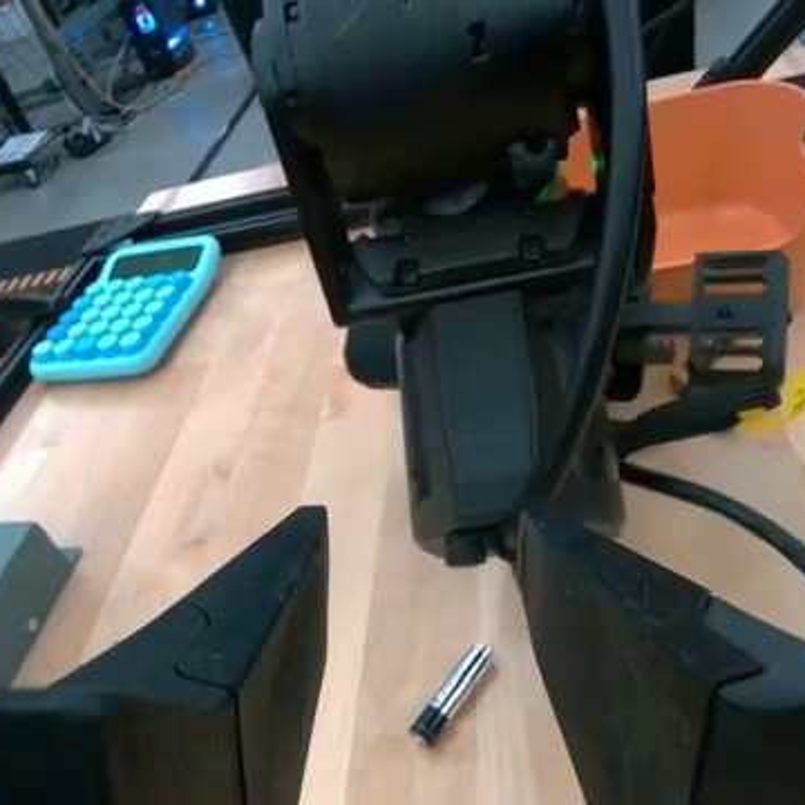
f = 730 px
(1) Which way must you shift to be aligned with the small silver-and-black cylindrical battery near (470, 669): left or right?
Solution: Right.
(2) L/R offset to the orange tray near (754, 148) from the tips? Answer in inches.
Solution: 8.3 inches right.
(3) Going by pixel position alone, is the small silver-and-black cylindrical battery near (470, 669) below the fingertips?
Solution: Yes.
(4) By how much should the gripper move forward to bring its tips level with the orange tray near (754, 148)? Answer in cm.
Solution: 35.2 centimetres.
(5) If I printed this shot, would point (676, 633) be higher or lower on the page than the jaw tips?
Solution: Lower.
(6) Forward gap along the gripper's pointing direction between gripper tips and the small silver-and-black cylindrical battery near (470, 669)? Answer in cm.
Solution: 13.0 centimetres.
